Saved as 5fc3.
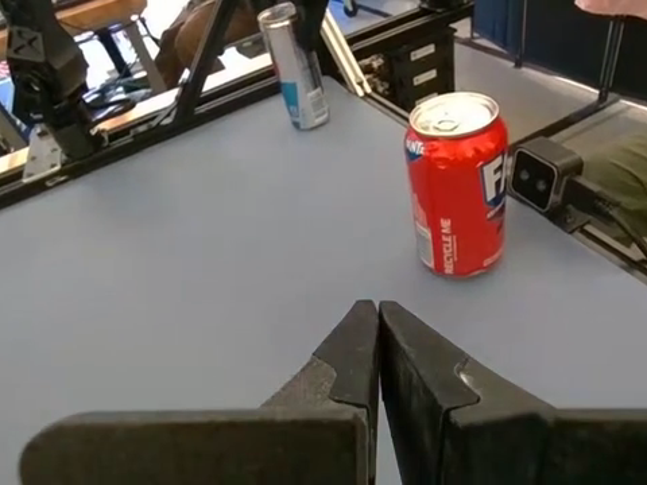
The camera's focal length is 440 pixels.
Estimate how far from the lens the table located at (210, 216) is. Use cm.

48 centimeters

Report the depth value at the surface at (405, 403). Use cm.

8 centimeters

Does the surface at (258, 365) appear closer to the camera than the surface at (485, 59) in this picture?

yes

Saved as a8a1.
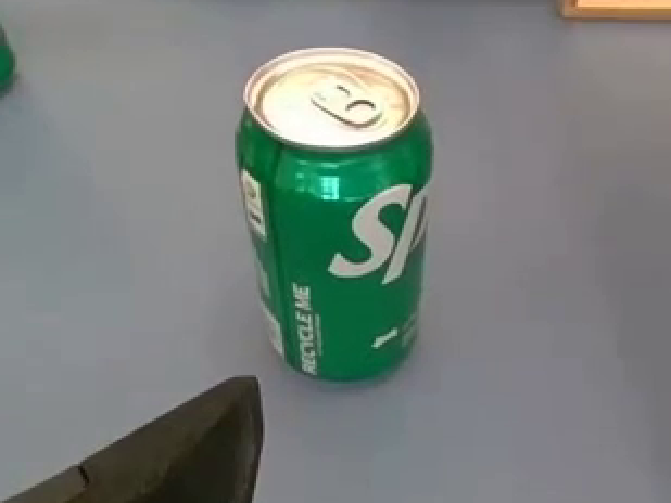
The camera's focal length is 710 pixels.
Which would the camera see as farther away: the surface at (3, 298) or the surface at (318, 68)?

the surface at (3, 298)

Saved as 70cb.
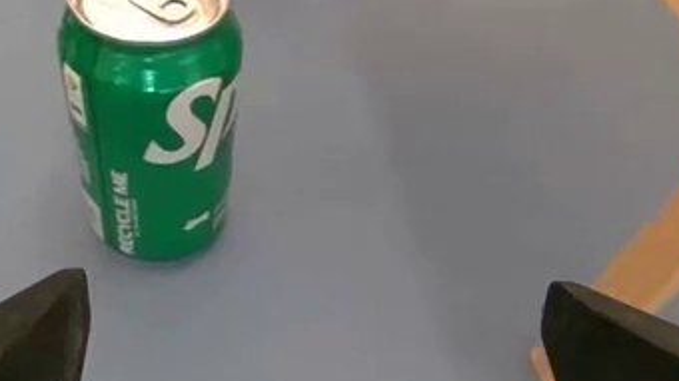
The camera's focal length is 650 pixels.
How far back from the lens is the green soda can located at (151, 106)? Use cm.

21 centimeters

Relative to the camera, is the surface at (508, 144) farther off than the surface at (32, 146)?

yes

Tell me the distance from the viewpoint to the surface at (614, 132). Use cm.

40 centimeters

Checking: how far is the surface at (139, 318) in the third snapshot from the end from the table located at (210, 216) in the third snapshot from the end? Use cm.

14 centimeters

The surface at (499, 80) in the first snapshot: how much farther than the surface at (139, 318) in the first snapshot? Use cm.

205 centimeters

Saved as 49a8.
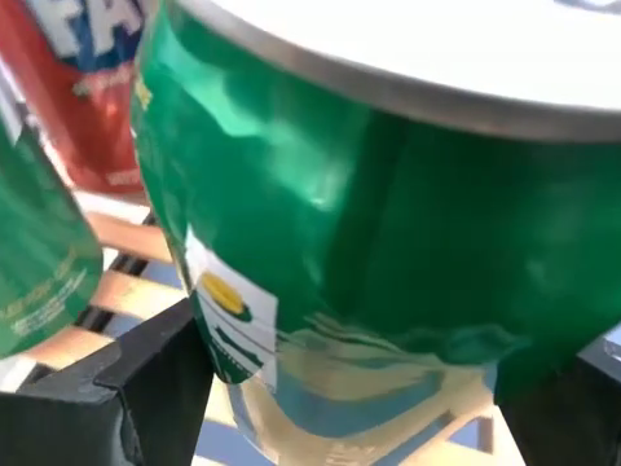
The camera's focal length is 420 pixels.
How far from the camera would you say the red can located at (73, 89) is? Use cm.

15 centimeters

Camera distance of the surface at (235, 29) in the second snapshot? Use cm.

49 centimeters

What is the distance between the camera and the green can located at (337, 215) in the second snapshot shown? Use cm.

22 centimeters

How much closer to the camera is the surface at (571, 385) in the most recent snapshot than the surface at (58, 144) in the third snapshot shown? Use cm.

25 centimeters

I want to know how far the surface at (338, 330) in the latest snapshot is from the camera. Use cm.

6 centimeters

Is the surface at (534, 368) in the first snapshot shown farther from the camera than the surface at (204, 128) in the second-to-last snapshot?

yes

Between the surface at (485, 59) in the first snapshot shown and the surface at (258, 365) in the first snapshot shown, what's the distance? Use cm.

286 centimeters

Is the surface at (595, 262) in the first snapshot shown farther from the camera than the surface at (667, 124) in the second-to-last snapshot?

no

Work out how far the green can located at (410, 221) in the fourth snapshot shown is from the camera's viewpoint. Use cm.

5 centimeters

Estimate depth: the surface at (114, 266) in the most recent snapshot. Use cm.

18 centimeters

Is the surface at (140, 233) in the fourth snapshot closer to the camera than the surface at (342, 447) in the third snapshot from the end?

yes

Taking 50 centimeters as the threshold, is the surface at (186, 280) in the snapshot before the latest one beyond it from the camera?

no

